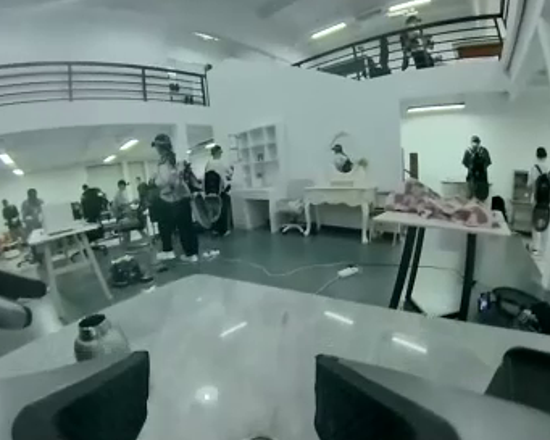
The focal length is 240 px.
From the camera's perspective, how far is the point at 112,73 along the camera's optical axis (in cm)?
398.8

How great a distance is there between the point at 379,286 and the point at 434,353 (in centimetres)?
204.5

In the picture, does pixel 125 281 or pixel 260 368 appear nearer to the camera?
pixel 260 368

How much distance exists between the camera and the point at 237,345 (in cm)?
38.3

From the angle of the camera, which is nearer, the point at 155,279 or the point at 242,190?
the point at 155,279

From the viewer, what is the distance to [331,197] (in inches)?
146.71

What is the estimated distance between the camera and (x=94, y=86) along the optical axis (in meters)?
3.784

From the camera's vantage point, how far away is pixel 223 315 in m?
0.483

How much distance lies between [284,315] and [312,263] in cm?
243.9

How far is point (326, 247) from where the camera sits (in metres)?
3.425

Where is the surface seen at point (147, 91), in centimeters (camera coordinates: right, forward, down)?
(-270.8, 463.5, -294.7)

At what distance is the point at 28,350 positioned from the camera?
29.1cm

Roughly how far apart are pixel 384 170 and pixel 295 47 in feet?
24.708

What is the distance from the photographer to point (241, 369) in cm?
32.6

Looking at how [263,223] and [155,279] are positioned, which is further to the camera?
[263,223]

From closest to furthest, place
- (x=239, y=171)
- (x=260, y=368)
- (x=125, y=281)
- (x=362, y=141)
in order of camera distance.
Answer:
1. (x=260, y=368)
2. (x=125, y=281)
3. (x=362, y=141)
4. (x=239, y=171)

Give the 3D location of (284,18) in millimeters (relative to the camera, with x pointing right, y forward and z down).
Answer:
(573, 6954, -6617)

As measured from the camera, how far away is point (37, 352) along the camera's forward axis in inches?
11.59

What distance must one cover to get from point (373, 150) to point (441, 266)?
193.0 cm

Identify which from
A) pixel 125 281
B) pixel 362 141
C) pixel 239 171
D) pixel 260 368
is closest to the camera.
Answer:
pixel 260 368

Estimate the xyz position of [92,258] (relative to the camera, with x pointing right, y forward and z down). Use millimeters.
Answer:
(-1728, 1907, 357)

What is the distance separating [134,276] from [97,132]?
3747 mm

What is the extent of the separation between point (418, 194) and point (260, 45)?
7.841 meters
